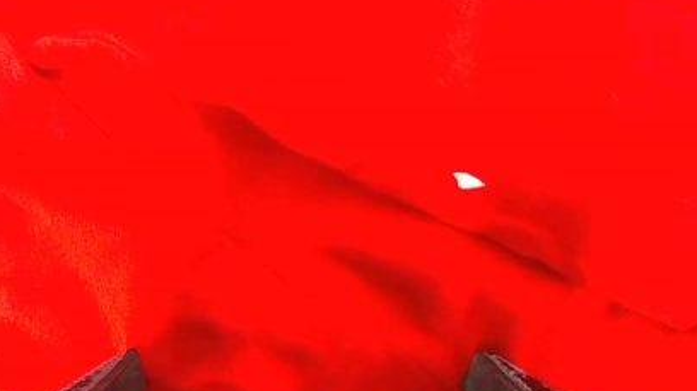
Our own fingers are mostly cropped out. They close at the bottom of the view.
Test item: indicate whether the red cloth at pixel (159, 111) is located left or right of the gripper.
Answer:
left
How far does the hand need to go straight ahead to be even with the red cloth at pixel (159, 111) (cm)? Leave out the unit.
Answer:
3.6
